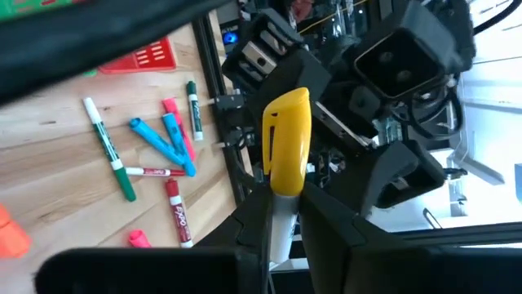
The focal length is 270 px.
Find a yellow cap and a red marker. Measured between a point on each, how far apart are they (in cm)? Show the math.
Yellow cap: pixel (287, 114), depth ≈ 8.5 cm
Red marker: pixel (173, 189), depth ≈ 41.7 cm
Offset in the image plane ≈ 16.6 cm
Depth offset = 41.7 − 8.5 = 33.2 cm
Distance = √(offset in the image plane² + depth offset²) = √(16.6² + 33.2²) = 37.1 cm
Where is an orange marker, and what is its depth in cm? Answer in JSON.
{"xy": [15, 241], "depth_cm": 21.1}
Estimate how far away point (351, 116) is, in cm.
19.6
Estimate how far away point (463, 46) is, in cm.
20.7
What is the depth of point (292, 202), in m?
0.10
